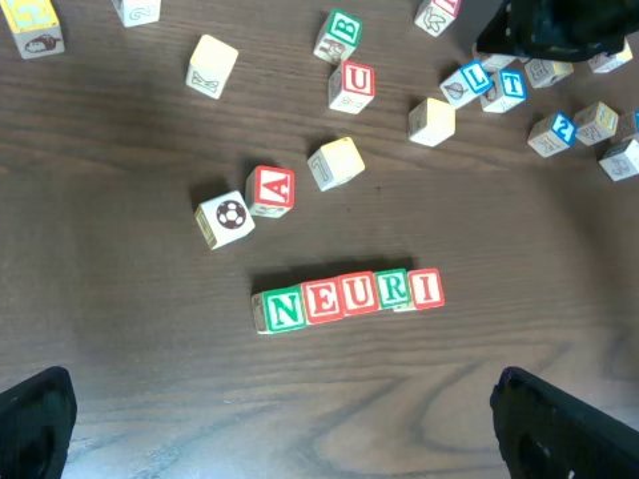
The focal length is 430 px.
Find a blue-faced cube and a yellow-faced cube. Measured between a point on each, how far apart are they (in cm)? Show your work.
Blue-faced cube: at (553, 132), depth ≈ 43.5 cm
Yellow-faced cube: at (431, 115), depth ≈ 38.5 cm
Difference in the image plane ≈ 14.2 cm
Depth difference = 43.5 − 38.5 = 5.0 cm
Straight-line distance = √(difference in the image plane² + depth difference²) = √(14.2² + 5.0²) = 15.1 cm
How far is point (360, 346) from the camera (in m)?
0.347
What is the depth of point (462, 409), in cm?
36.5
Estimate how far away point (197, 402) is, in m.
0.298
